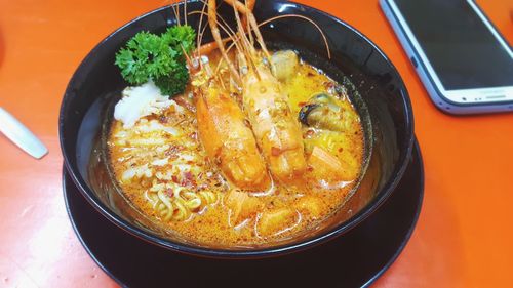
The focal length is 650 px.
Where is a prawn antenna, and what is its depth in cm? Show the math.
Pixel: (305, 18)
Opposite edges: (268, 18), (328, 44)
Size in pixels = √((328 - 268)² + (44 - 18)²) = 65 px
True size ≈ 4.7 cm
Depth = focal length × true size / size in pixels = 650 × 4.7 / 65 = 47.0 cm
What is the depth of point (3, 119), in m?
0.466
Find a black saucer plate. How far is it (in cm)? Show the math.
Pixel: (278, 271)
Opposite edges: (90, 255), (407, 240)
Size in pixels = √((407 - 90)² + (255 - 240)²) = 317 px
True size ≈ 19.2 cm
Depth = focal length × true size / size in pixels = 650 × 19.2 / 317 = 39.4 cm
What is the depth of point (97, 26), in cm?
56.1
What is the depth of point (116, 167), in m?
0.433
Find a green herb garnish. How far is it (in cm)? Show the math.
Pixel: (158, 58)
Opposite edges: (119, 68), (193, 48)
Size in pixels = √((193 - 119)² + (68 - 48)²) = 77 px
True size ≈ 5.3 cm
Depth = focal length × true size / size in pixels = 650 × 5.3 / 77 = 44.7 cm
